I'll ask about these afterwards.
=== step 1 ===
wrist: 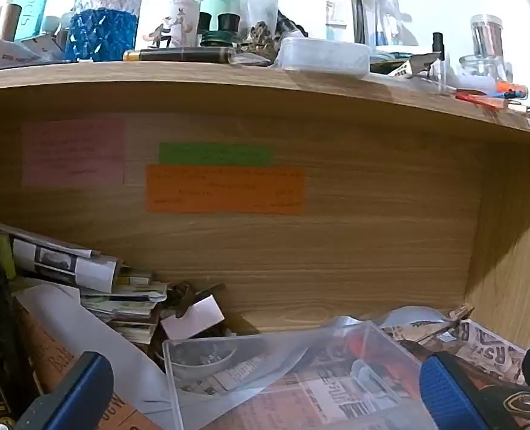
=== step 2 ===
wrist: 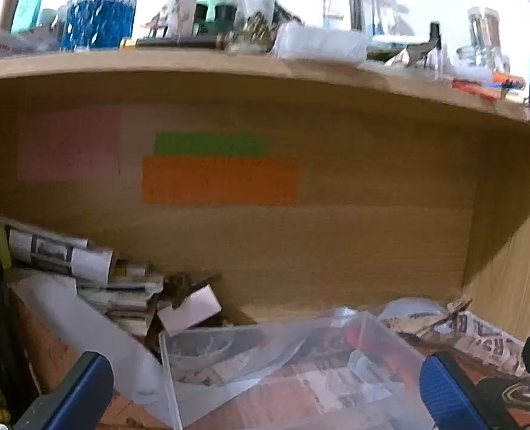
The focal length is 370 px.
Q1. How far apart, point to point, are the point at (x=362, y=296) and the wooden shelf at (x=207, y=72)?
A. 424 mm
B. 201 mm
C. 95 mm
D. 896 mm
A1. A

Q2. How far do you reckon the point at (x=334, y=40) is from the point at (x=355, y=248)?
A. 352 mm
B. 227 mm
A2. A

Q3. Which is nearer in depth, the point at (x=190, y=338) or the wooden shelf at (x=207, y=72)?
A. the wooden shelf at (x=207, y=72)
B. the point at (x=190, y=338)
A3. A

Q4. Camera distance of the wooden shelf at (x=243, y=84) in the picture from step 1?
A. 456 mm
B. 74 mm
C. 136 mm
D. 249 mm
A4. D

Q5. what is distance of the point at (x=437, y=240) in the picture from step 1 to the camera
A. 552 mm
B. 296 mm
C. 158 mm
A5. A

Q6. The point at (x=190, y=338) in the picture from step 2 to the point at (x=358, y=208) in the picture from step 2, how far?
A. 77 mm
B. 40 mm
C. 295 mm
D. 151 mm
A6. C

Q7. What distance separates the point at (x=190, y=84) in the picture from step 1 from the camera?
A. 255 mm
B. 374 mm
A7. A

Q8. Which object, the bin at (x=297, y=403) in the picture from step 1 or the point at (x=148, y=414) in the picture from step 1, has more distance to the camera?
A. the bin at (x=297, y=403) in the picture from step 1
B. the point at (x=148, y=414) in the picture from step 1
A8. A

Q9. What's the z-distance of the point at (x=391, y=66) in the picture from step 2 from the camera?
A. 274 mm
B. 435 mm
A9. A

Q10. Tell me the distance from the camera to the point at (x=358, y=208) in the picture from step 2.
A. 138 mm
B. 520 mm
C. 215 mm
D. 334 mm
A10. B

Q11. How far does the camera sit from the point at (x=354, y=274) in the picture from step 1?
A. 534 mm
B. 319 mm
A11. A

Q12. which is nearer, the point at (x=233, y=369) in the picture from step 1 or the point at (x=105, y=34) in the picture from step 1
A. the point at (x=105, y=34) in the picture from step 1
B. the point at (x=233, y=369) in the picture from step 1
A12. A

